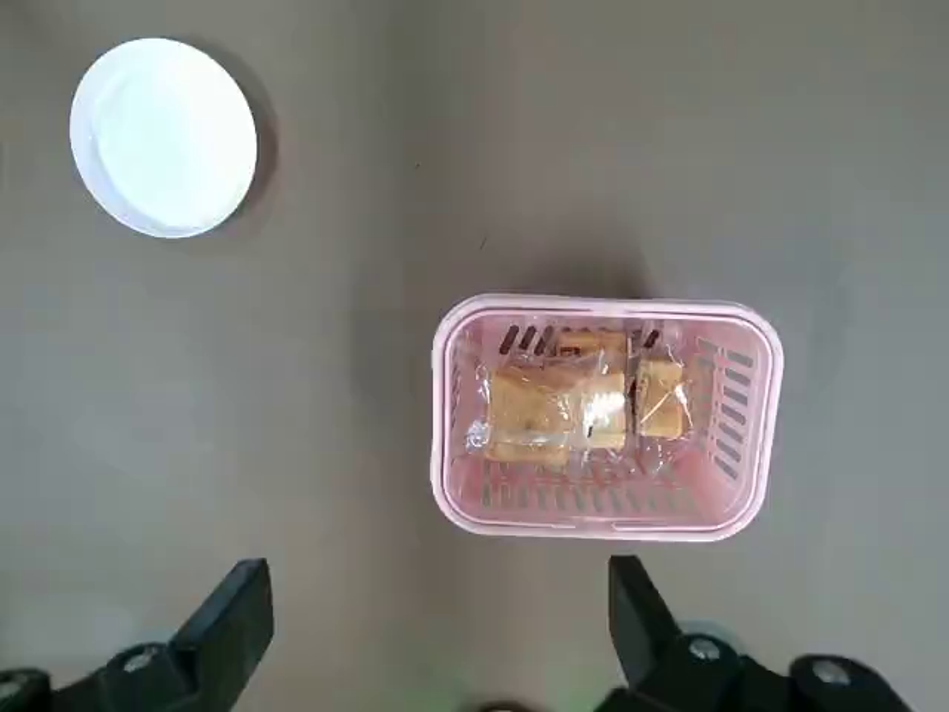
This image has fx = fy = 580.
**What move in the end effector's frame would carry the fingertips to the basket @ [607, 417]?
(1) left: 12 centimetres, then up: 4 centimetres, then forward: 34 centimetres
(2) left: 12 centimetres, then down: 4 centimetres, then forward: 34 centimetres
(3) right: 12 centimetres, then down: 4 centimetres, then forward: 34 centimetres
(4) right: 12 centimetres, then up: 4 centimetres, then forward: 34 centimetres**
(3)

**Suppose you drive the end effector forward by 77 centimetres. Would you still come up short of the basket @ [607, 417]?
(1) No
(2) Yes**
(1)

